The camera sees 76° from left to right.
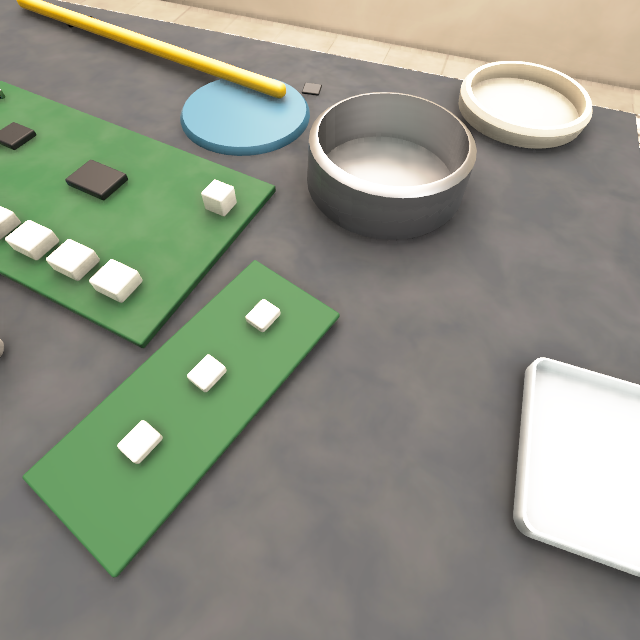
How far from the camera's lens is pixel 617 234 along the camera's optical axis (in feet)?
1.257

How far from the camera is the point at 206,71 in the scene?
495 mm

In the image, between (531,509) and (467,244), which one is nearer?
(531,509)

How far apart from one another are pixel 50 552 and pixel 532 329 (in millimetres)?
364

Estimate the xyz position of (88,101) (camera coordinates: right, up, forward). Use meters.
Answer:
(-0.273, 0.257, 0.479)

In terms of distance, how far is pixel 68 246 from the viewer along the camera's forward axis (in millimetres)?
331

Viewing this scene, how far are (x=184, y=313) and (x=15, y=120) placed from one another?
32.2 cm

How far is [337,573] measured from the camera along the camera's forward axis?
0.236 meters

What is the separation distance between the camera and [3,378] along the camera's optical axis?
29.5cm

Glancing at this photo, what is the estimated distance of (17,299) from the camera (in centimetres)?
33.1

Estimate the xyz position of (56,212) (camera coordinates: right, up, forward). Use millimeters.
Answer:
(-240, 98, 370)

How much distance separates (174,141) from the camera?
0.443 metres

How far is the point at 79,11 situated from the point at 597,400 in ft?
2.668

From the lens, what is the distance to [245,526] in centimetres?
24.8

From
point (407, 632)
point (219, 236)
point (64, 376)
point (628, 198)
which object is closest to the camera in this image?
point (407, 632)

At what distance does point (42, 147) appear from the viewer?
416 millimetres

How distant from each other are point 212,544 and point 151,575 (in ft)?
0.119

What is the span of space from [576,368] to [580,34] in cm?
233.2

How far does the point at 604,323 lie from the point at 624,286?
0.049 metres

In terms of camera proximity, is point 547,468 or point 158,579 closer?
point 158,579

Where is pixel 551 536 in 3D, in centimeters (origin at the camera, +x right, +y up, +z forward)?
(13.2, -12.4, 23.3)

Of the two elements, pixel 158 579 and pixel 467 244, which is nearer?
pixel 158 579

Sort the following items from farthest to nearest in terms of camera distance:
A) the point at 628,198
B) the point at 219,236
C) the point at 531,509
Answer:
1. the point at 628,198
2. the point at 219,236
3. the point at 531,509
